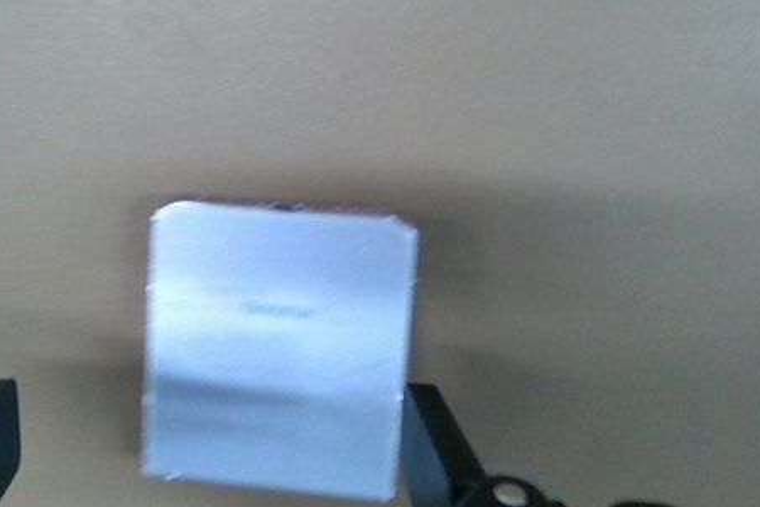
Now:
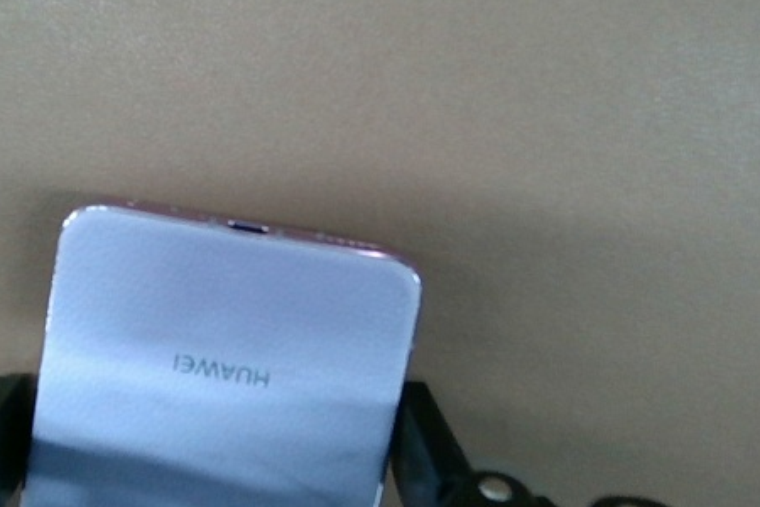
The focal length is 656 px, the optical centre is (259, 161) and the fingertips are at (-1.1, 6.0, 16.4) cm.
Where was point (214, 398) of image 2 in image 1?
[274, 331]
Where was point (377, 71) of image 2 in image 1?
[376, 80]
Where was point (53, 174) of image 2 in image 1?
[137, 183]
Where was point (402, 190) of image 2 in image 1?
[409, 169]
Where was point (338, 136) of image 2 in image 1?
[352, 132]
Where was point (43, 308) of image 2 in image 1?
[146, 278]
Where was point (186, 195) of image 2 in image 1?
[240, 187]
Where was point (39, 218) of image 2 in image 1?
[133, 216]
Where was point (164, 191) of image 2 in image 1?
[223, 186]
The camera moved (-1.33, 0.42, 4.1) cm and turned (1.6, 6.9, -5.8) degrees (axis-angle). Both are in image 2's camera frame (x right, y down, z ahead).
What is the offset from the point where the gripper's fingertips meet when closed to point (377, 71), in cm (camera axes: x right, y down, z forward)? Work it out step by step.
Same point in image 1: (376, 80)
Lens distortion: small
With the camera's turn undone = (376, 80) rotated by (-1.6, -6.9, 5.8) degrees = (302, 108)
Shift in x = 302 - 377 = -75 px
Pixels from centre = 302 - 259 = 43 px
Depth = (focal length × move right - pixels from centre × move ahead) / shift = (656 × (-1.33) - 43 × 4.1) / (-75) = (-872.48 - 176.3) / (-75) = -1048.78 / (-75) = 14.0 cm
Right of the camera = (x - centre x) × depth / focal length = (377 - 259) × 14.0 / 656 = 2.5 cm
Down from the camera = (y - centre y) × depth / focal length = (71 - 161) × 14.0 / 656 = -1.9 cm
From the fingertips = (right, down, depth) - fingertips = (2.5, -1.9, 14.0) - (-1.1, 6.0, 16.4) = (3.6, -7.9, -2.4) cm
Between the fingers? no
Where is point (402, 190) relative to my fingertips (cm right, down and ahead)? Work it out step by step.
Same point in image 1: (409, 169)
Lens distortion: small
With the camera's turn undone = (409, 169) rotated by (-1.6, -6.9, 5.8) degrees = (325, 198)
Shift in x = 325 - 402 = -77 px
Pixels from centre = 325 - 259 = 66 px
Depth = (focal length × move right - pixels from centre × move ahead) / shift = (656 × (-1.33) - 66 × 4.1) / (-77) = (-872.48 - 270.6) / (-77) = -1143.08 / (-77) = 14.8 cm
Right of the camera = (x - centre x) × depth / focal length = (402 - 259) × 14.8 / 656 = 3.2 cm
Down from the camera = (y - centre y) × depth / focal length = (190 - 161) × 14.8 / 656 = 0.7 cm
From the fingertips = (right, down, depth) - fingertips = (3.2, 0.7, 14.8) - (-1.1, 6.0, 16.4) = (4.3, -5.3, -1.6) cm
Between the fingers? no
